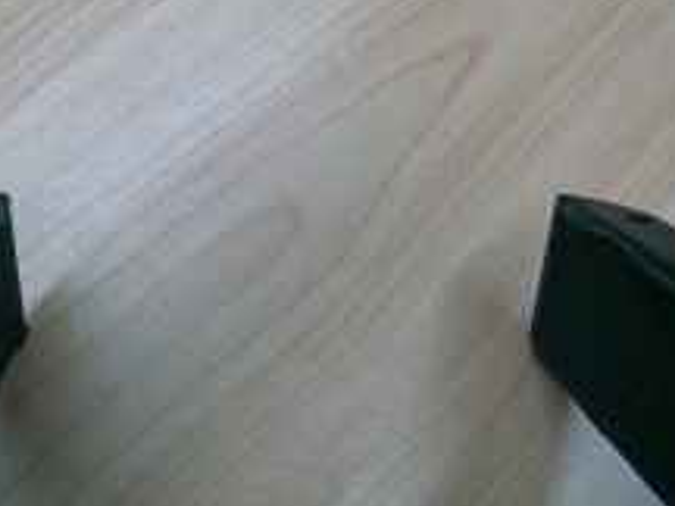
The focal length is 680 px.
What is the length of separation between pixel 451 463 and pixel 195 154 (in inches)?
2.46

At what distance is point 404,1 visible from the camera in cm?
13.3

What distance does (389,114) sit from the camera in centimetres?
12.1

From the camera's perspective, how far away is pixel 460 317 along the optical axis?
108 mm

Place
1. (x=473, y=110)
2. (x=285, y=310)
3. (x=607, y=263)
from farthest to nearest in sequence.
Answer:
(x=473, y=110), (x=285, y=310), (x=607, y=263)

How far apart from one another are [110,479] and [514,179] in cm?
8.0

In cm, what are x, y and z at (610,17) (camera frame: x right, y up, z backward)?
(5.1, 4.5, -13.8)

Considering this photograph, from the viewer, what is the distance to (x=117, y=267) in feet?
0.335

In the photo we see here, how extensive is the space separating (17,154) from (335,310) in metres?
0.059

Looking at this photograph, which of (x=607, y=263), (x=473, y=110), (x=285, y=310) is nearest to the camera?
(x=607, y=263)

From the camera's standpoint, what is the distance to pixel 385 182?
116mm

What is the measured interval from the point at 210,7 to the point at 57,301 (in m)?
0.063

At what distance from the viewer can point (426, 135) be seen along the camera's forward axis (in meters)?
0.121

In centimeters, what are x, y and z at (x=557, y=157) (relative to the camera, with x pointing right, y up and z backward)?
(3.7, 1.6, -12.3)

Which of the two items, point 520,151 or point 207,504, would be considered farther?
point 520,151

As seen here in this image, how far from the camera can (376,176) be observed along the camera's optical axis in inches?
4.56

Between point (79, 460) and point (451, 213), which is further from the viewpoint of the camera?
point (451, 213)

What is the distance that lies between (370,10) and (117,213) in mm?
62

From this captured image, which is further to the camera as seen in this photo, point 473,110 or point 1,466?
point 473,110

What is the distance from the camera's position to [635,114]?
0.424 ft

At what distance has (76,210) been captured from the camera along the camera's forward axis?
0.344ft

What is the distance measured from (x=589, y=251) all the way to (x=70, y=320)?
7.1cm

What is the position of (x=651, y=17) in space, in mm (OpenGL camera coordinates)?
(59, 45, -140)
